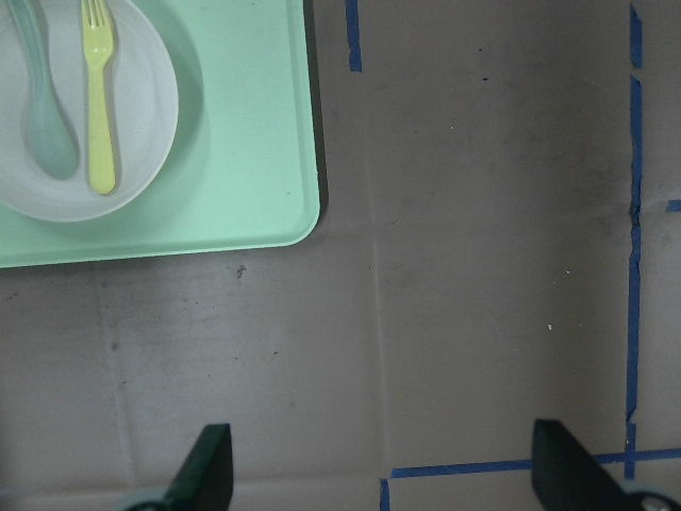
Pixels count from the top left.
If the photo is revealed on screen with an upward wipe, which of the fork at (x=98, y=23) or the grey-green spoon at (x=53, y=144) shows up first?

the grey-green spoon

If x were measured rightward from the left edge, which of the grey-green spoon at (x=53, y=144) and the image centre would have the higher x, the object or the centre?

the centre

